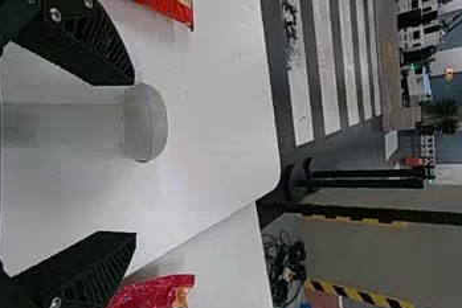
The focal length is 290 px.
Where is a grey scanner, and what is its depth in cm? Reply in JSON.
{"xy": [144, 113], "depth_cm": 22.7}
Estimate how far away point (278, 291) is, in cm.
197.7
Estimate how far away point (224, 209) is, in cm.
41.0
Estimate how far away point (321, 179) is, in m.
2.403
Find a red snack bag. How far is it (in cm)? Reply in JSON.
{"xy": [182, 13], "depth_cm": 30.5}
